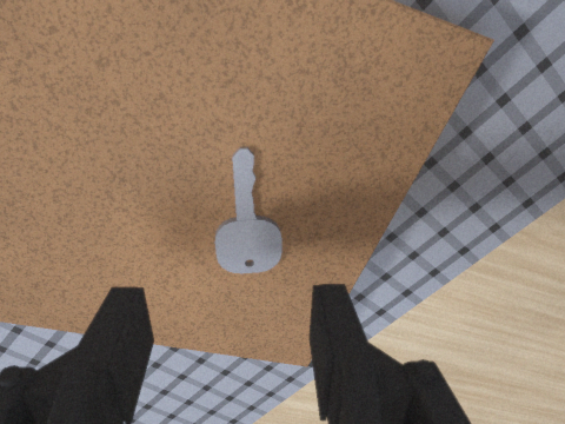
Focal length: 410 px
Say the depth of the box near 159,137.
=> About 5.5 inches.
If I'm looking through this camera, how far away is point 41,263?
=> About 6.4 inches.
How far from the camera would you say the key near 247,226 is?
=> About 6.3 inches.
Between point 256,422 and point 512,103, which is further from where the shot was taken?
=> Point 256,422.
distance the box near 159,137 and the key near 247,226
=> About 1.9 inches.
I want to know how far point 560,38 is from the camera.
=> About 6.5 inches.
